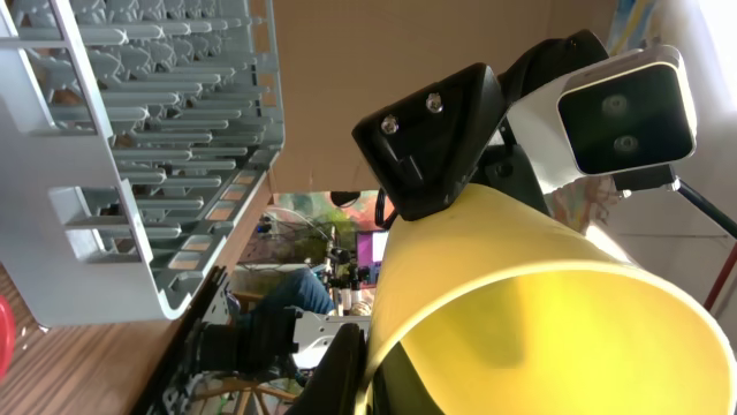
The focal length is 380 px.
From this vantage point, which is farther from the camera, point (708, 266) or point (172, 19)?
point (708, 266)

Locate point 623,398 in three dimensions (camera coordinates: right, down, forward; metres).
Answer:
(0.067, 0.050, 0.097)

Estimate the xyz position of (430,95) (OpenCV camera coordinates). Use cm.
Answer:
(2.3, -4.4, 14.4)

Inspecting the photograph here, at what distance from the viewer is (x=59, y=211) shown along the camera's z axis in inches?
9.69

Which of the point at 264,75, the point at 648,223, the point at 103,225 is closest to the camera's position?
the point at 103,225

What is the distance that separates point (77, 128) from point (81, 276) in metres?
0.117

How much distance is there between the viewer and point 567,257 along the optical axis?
0.213 ft

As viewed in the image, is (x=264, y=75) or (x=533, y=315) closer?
(x=533, y=315)

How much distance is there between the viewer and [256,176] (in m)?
0.527

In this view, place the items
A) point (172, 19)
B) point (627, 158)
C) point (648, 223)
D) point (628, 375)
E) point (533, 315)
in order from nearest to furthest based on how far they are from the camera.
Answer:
point (628, 375) < point (533, 315) < point (627, 158) < point (172, 19) < point (648, 223)

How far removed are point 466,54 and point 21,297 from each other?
853 millimetres

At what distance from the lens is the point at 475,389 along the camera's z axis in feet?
0.400

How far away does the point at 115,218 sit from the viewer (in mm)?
255

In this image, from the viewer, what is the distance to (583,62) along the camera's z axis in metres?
0.212

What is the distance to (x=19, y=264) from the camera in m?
0.264

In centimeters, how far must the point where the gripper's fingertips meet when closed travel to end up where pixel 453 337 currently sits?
5.2

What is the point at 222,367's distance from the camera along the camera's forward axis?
0.502m

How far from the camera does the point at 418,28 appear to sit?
0.825 m

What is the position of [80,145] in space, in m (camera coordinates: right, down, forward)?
(-0.175, -0.038, 0.224)

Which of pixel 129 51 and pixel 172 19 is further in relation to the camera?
pixel 172 19

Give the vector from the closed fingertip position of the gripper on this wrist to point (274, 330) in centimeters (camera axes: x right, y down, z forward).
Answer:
(-12.2, 12.5, 39.2)

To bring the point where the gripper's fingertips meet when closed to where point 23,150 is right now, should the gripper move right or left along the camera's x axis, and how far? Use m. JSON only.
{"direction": "left", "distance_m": 0.208}

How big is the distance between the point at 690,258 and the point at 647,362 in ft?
10.286

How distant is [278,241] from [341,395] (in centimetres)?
267.8

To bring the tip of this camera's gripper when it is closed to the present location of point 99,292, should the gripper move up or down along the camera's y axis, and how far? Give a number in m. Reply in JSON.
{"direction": "down", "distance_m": 0.030}

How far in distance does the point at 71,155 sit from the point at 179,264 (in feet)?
0.561
